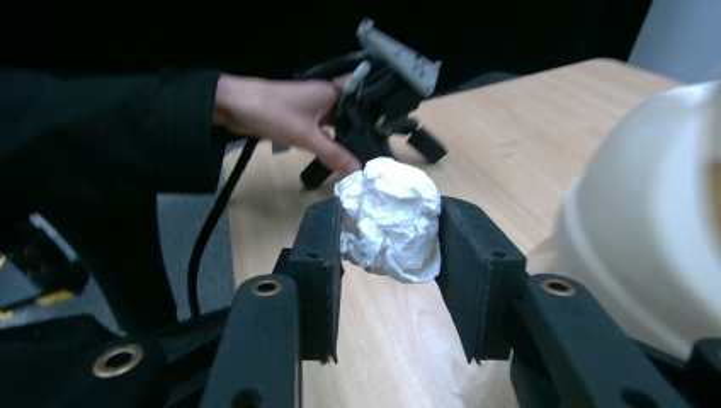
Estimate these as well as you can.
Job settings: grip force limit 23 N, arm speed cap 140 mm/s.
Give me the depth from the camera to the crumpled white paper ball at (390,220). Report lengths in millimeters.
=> Approximately 94 mm
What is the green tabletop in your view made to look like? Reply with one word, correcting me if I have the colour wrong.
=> Tan
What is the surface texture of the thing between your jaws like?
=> It is crinkled all over, with many irregular folds and creases.
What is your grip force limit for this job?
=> 23 N
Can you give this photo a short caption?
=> Gripper holding crumpled white wad
